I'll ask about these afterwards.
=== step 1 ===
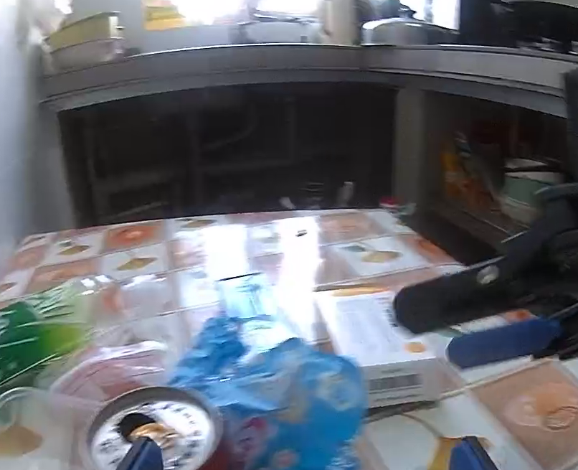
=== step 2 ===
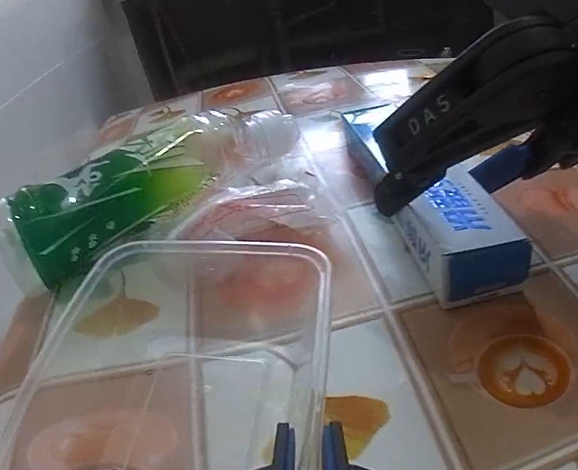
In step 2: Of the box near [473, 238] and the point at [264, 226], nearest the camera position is the box near [473, 238].
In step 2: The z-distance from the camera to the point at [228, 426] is 17.0 cm.
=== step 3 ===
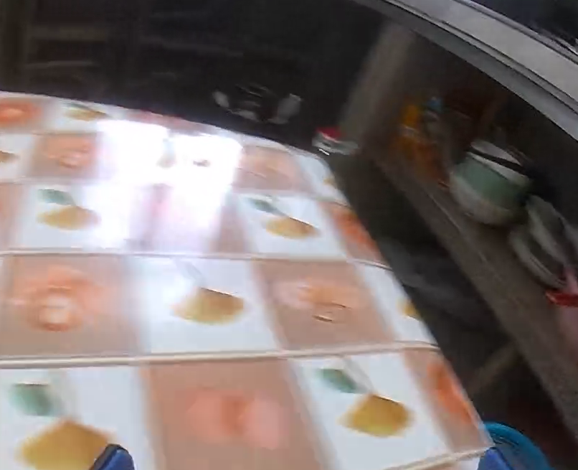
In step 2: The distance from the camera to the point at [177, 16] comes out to 140.2 cm.
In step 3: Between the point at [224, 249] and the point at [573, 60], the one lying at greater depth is the point at [573, 60].
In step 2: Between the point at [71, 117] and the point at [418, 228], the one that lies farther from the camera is the point at [71, 117].
